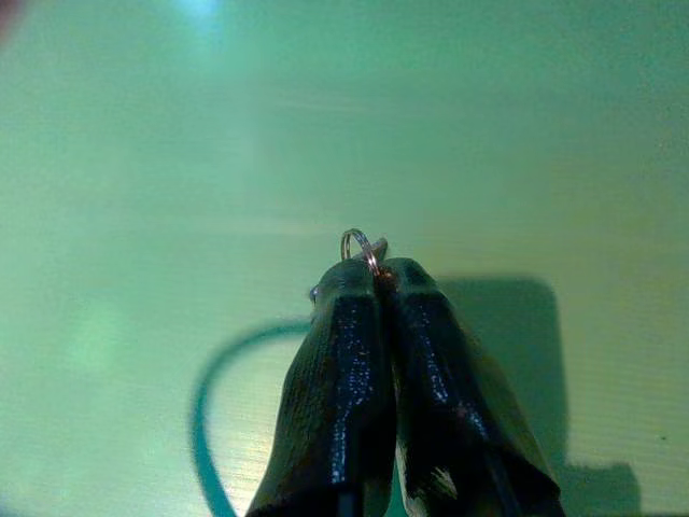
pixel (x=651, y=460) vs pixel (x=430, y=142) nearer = pixel (x=651, y=460)
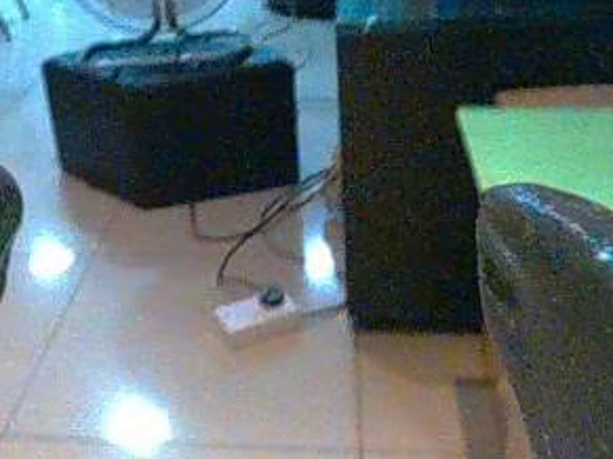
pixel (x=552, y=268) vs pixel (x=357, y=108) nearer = pixel (x=552, y=268)
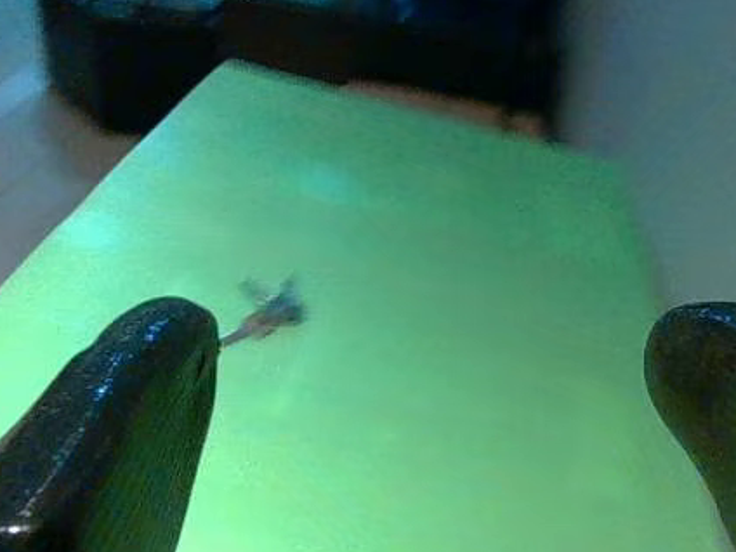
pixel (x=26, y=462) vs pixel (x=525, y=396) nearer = pixel (x=26, y=462)
